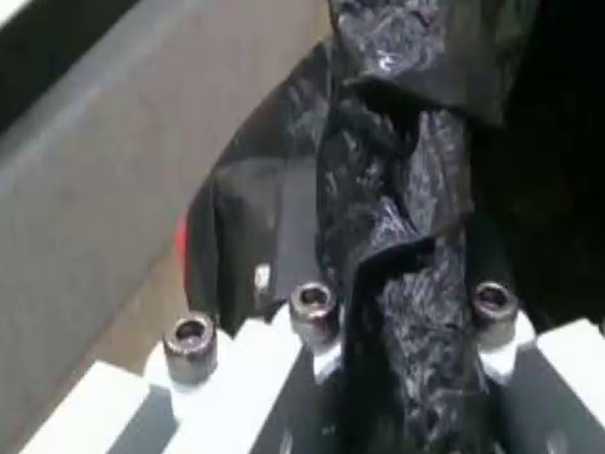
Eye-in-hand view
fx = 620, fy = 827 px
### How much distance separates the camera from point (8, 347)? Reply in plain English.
The depth is 18.2 inches.

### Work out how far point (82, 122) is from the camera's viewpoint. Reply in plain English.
Approximately 18.4 inches.

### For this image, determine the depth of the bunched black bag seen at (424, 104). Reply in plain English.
Looks like 4.1 inches.

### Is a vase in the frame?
no

